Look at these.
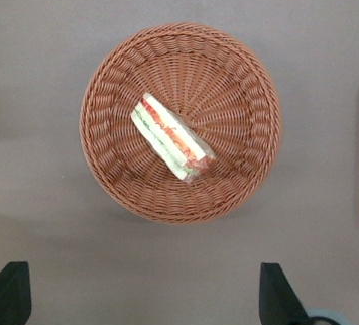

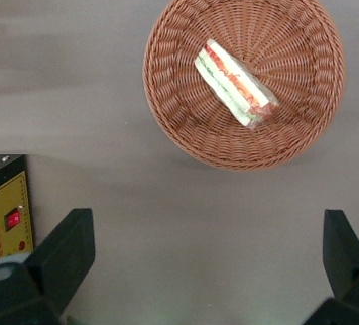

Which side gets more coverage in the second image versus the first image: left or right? Left
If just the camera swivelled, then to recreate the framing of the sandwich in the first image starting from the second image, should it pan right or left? Right
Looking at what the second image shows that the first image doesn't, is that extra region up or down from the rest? Down
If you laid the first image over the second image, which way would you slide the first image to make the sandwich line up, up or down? Up
